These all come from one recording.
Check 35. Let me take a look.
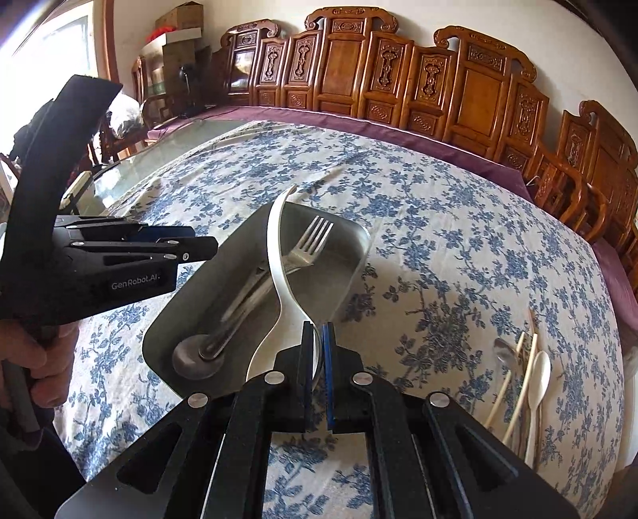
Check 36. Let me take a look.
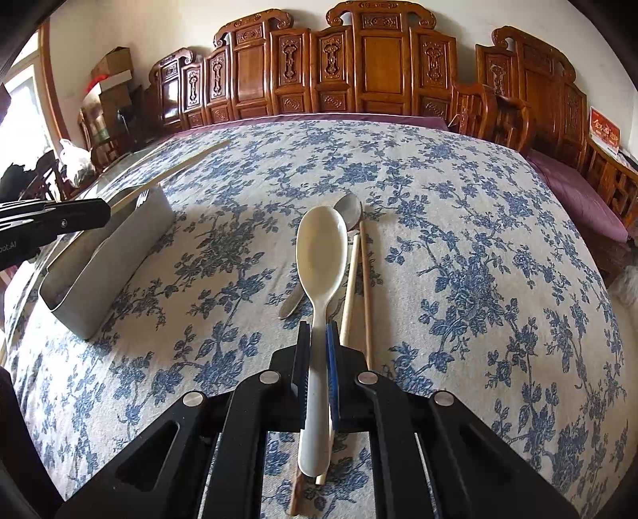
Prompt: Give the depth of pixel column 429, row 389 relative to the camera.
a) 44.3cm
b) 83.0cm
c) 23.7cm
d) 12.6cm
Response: d

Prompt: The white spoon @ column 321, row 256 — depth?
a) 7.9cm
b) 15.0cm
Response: b

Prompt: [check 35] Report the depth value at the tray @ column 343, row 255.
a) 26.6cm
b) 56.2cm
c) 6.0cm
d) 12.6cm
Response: a

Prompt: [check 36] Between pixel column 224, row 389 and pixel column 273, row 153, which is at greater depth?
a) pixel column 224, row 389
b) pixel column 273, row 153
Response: b

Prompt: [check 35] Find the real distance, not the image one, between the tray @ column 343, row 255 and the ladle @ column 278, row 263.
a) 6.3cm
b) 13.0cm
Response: b

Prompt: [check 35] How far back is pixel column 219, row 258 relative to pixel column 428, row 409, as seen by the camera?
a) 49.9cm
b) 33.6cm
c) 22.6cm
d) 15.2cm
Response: d

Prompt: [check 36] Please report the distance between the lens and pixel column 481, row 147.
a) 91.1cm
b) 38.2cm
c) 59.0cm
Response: b

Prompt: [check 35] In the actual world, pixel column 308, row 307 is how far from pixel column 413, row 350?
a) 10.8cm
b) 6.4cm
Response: a

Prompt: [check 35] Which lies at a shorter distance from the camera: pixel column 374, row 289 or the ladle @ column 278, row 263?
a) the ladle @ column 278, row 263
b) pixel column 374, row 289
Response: a

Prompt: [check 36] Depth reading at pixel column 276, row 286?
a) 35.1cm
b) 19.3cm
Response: b

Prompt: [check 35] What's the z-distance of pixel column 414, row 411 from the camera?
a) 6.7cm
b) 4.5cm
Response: a

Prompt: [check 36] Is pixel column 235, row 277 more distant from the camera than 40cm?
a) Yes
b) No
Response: b

